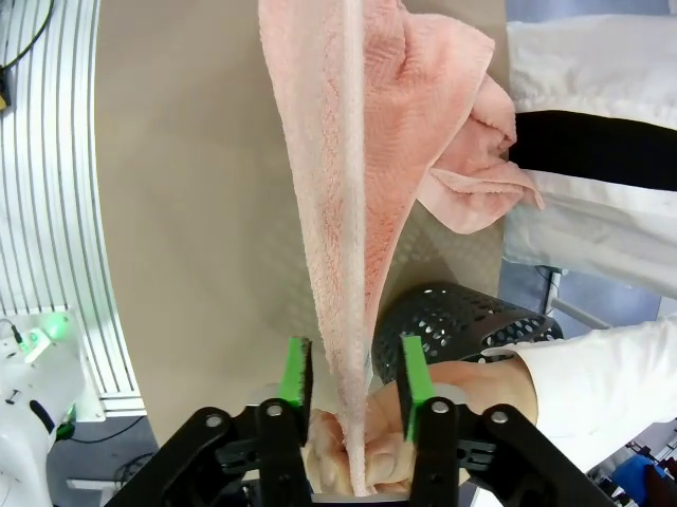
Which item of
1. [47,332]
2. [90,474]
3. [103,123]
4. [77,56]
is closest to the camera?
[103,123]

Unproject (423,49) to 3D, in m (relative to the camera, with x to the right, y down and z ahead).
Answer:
(0.104, -0.262, 0.421)

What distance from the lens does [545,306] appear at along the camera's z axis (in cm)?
185.1

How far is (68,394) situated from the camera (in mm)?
509

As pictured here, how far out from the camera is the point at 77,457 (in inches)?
54.00

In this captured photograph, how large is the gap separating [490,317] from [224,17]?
0.476 metres

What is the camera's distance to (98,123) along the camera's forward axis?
38.5cm

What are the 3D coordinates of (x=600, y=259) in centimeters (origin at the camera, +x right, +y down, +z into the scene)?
(36.3, 0.0, 45.0)

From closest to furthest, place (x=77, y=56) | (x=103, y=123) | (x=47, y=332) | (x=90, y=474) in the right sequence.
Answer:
(x=103, y=123) < (x=77, y=56) < (x=47, y=332) < (x=90, y=474)

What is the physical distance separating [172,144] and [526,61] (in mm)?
515

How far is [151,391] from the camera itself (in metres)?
0.497

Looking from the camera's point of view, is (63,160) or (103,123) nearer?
(103,123)

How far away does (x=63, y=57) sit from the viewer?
440mm

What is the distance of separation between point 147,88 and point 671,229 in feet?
2.125

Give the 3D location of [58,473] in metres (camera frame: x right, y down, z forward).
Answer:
(-1.453, 1.108, 1.361)

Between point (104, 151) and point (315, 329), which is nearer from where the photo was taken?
point (104, 151)

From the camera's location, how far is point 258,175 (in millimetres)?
462

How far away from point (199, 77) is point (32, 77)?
0.347m

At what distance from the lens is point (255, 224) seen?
1.569 feet

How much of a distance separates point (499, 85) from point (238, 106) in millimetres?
389

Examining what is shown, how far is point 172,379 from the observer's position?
502 millimetres

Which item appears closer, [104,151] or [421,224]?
[104,151]

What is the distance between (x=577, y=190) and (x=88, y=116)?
0.725m
